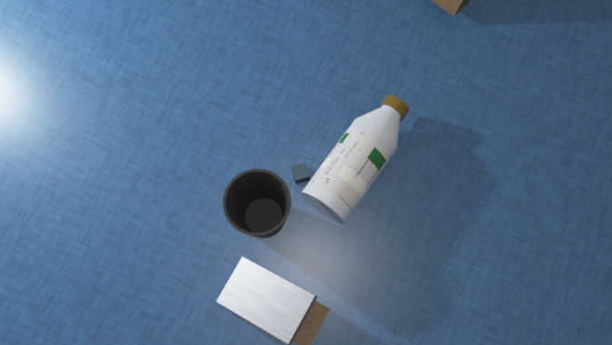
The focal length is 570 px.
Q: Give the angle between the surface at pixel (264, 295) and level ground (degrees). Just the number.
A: 22
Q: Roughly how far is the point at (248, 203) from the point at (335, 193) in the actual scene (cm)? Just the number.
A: 10.7
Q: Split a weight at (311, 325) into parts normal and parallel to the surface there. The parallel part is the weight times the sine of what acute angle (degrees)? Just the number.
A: 0
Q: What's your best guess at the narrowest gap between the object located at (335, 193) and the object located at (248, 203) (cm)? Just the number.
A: 1.9
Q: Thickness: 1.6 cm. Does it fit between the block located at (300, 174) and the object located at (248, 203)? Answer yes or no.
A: yes
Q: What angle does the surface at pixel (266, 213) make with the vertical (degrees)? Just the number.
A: 90
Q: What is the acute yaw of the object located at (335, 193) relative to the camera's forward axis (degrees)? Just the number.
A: 39
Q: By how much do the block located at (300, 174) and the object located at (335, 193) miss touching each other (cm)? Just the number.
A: 0.7
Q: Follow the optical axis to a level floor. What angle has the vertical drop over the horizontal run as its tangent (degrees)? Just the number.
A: 74
